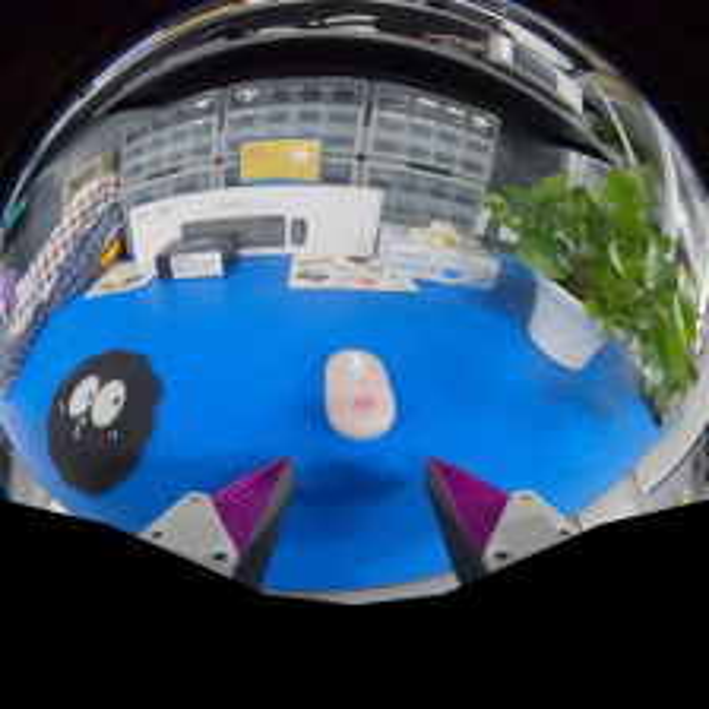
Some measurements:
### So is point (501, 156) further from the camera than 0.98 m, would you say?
nope

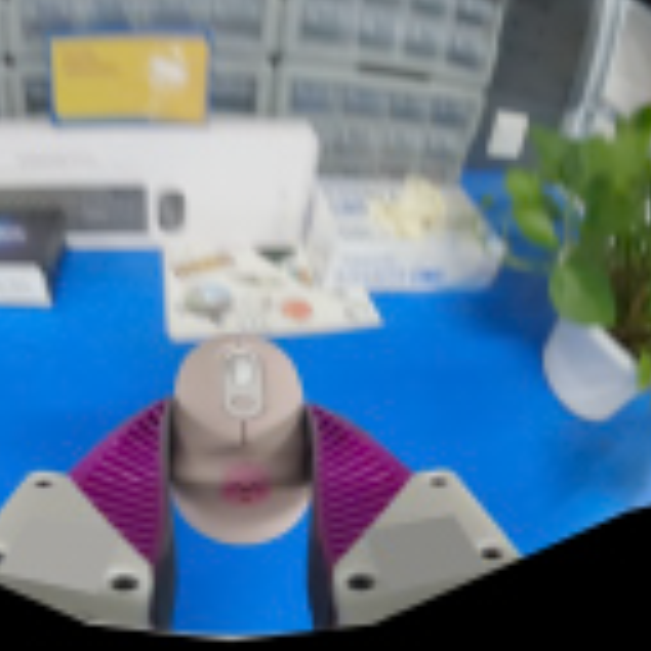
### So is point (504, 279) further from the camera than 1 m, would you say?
nope

